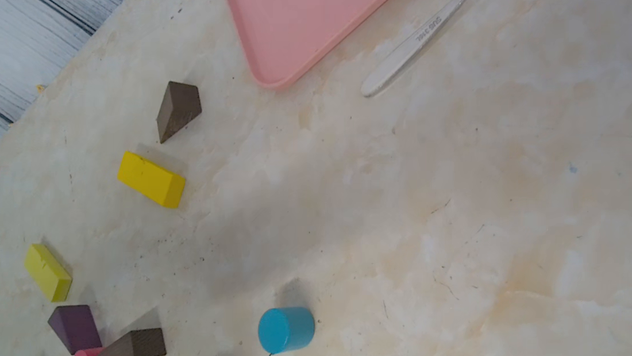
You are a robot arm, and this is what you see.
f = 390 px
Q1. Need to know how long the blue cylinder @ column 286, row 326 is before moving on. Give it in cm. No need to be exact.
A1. 4 cm.

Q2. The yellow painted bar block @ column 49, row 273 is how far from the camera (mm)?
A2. 453 mm.

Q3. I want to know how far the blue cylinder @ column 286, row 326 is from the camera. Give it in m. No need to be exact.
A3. 0.26 m.

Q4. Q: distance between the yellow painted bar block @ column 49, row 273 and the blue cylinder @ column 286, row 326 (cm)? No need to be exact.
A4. 37 cm.

